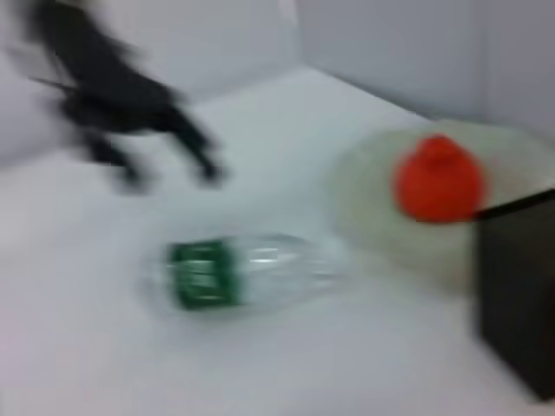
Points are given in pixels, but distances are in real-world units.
[INFO] point-to-point distance the point at (316,125)–the point at (153,367): 15.4 inches
[INFO] point-to-point distance the point at (262,372)–the point at (211,374): 1.5 inches
[INFO] point-to-point distance the point at (484,93)–the point at (124,353): 18.5 inches
[INFO] measured depth of the point at (316,125): 27.1 inches
[INFO] nearer item, the point at (124,353) vs the point at (484,93): the point at (124,353)
[INFO] closer: the point at (245,208) or the point at (211,374): the point at (211,374)
[INFO] sensor-to-point at (262,372) distance: 15.4 inches
